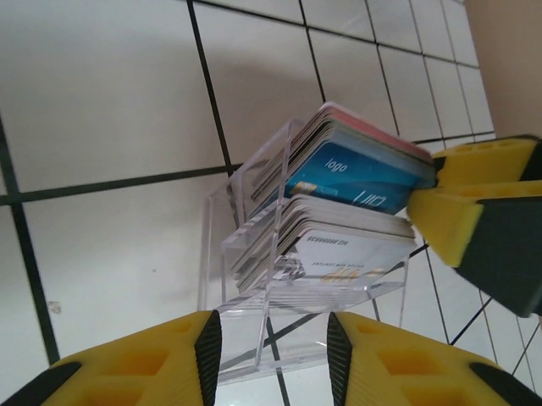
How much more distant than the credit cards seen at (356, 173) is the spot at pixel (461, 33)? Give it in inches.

Roughly 13.2 inches

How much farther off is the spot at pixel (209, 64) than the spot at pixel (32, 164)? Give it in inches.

Roughly 2.4 inches

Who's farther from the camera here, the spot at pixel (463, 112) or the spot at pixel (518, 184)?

The spot at pixel (463, 112)

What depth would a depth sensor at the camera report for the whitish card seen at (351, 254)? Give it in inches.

Roughly 6.1 inches

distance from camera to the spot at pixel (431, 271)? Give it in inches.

Roughly 12.5 inches

